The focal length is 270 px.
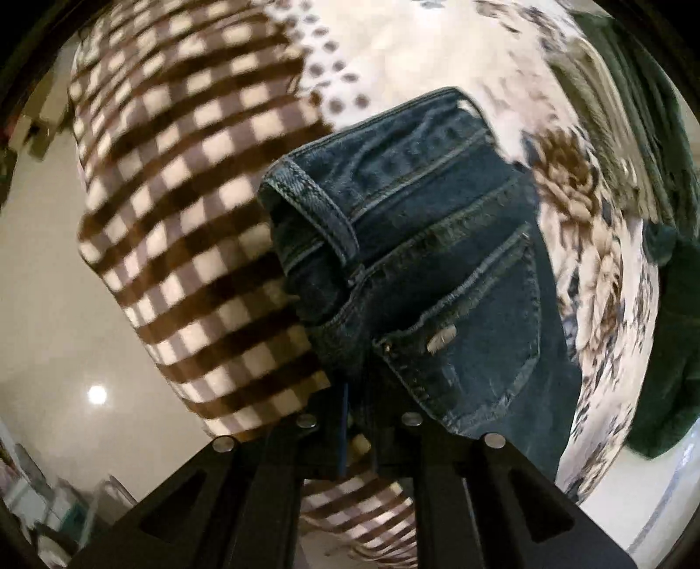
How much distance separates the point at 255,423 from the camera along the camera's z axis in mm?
144

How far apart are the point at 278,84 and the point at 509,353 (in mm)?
229

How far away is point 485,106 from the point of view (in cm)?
15.2

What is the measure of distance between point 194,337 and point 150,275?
0.046m

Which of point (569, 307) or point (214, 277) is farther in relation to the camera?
point (569, 307)

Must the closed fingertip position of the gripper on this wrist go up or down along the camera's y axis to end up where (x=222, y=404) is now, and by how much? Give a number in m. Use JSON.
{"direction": "down", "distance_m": 0.027}

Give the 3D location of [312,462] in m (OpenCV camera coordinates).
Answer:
(-0.010, 0.043, 0.062)

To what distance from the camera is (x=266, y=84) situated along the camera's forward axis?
112 millimetres

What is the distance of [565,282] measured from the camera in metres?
0.209

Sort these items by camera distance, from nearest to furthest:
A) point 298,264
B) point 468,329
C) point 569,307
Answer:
point 298,264 < point 468,329 < point 569,307

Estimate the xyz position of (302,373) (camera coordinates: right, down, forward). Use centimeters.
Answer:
(-2.5, 4.0, 14.4)

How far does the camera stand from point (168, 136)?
10.7 centimetres

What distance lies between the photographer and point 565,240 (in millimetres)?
203

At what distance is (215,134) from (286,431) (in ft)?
0.479

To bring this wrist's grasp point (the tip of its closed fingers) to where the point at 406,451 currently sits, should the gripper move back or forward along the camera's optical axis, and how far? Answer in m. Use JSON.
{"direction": "back", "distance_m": 0.064}

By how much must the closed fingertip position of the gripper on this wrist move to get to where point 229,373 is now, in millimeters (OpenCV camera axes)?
(-66, 6, 7)

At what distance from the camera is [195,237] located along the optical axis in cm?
12.4

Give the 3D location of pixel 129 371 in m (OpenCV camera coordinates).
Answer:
(-0.472, 0.154, 0.425)

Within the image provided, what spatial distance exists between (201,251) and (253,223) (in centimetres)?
3.2

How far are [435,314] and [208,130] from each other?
0.159m

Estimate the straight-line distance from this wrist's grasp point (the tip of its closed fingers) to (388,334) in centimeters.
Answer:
2.8

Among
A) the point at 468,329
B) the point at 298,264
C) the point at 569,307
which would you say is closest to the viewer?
the point at 298,264

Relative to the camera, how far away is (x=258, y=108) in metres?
0.116

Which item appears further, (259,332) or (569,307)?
(569,307)

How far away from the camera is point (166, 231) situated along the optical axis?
121 mm

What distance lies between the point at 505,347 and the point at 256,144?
0.199 metres

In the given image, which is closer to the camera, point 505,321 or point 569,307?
point 505,321
